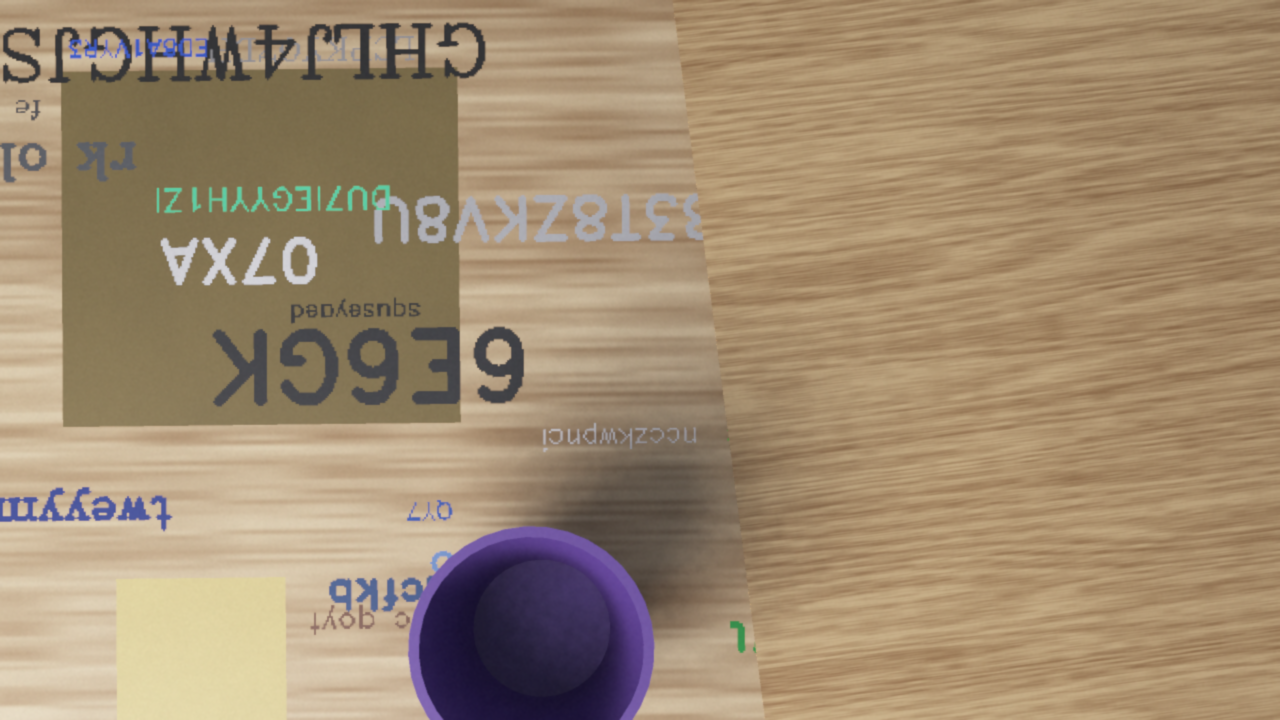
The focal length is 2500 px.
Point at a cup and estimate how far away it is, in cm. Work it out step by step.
Pixel: (531, 632)
Opposite edges: (412, 623), (651, 623)
Span in pixels = 651 - 412 = 239 px
Actual span ≈ 6.7 cm
Distance = focal length · actual span / span in pixels = 2500 · 6.7 / 239 = 70.1 cm
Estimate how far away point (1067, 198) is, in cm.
78.3
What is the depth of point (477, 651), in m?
0.78
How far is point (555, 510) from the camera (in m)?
0.78
